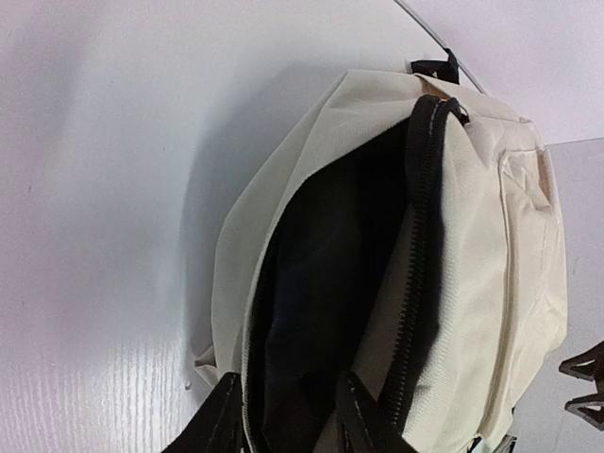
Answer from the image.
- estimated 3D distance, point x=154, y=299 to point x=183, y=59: 12.6 cm
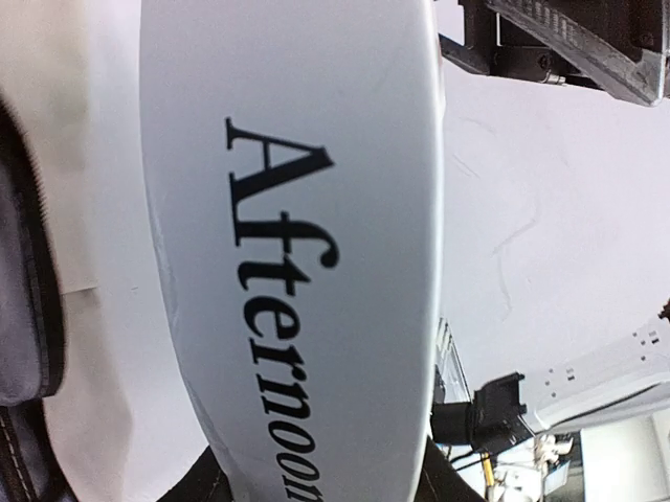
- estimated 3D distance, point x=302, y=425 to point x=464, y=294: 52.6 cm
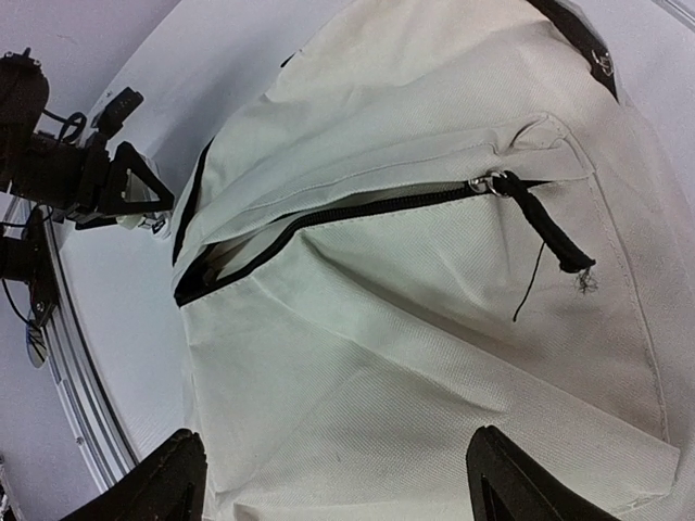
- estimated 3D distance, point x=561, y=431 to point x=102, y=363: 45.0 cm
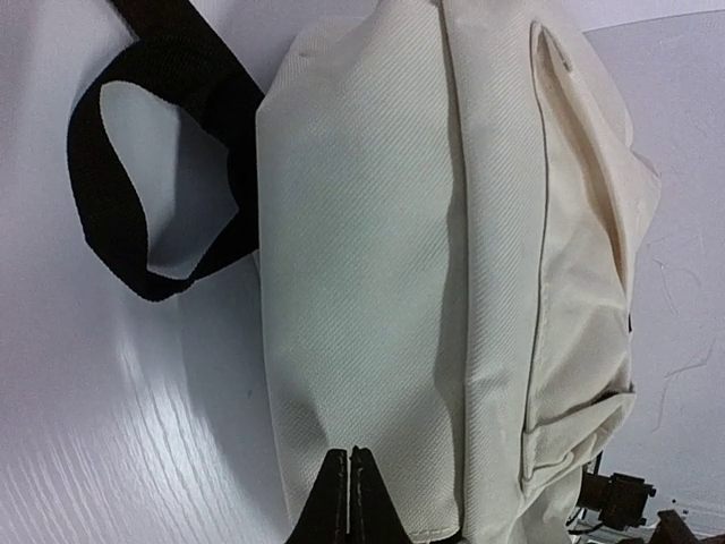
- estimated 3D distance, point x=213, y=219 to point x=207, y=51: 6.6 cm
